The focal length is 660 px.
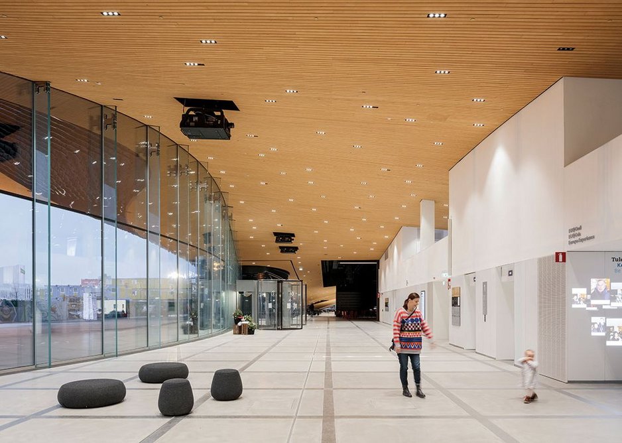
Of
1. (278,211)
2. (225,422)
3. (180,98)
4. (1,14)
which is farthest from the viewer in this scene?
(278,211)

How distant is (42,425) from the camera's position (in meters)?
7.46

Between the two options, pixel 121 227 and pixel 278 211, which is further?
pixel 278 211

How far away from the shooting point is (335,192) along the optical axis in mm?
26781

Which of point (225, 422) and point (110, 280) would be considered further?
point (110, 280)

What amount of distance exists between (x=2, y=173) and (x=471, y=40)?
29.8 ft

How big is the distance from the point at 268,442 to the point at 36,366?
27.6 ft

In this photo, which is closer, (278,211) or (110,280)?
(110,280)

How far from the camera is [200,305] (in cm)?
2481

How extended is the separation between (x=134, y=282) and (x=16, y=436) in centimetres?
1090

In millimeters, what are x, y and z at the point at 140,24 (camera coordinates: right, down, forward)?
(-2564, -2952, 9867)

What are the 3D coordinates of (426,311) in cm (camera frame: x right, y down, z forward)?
(482, 376, 2752)

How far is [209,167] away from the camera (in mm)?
24781

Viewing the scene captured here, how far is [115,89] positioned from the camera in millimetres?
14391

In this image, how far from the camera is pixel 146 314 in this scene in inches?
720

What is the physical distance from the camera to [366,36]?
33.2ft

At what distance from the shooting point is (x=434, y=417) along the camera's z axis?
792 centimetres

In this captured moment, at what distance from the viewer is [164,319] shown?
64.9 ft

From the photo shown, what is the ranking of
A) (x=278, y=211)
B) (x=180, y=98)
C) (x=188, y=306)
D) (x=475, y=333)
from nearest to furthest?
(x=180, y=98)
(x=475, y=333)
(x=188, y=306)
(x=278, y=211)

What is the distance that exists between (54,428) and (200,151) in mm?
15378

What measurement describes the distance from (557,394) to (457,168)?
1110cm

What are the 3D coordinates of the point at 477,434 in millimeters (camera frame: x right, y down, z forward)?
(1764, 2256, 6977)

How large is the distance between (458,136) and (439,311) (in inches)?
413
